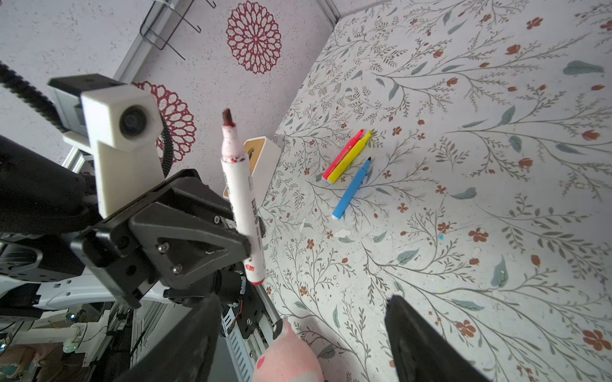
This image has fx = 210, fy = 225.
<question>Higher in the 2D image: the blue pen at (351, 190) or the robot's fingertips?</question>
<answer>In the 2D image, the blue pen at (351, 190) appears higher than the robot's fingertips.</answer>
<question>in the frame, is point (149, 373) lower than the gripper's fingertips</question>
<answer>Yes.</answer>
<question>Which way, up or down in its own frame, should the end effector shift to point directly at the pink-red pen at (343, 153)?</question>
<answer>It's down in the gripper's frame.</answer>
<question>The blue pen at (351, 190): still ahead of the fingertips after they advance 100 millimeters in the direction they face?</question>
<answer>Yes.</answer>
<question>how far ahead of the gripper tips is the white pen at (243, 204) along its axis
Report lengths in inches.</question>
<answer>Approximately 2.0 inches.</answer>
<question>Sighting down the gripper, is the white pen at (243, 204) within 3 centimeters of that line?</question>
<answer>No.</answer>
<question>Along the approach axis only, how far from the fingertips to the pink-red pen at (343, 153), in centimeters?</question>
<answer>Still 34.4 centimeters.</answer>
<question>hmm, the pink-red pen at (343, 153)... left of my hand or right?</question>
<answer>Hmm, right.</answer>
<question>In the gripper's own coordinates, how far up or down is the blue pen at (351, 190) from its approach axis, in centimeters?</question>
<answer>You'd move 9.1 centimeters down.</answer>
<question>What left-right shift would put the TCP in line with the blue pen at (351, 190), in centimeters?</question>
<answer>8.8 centimeters to the right or so.</answer>
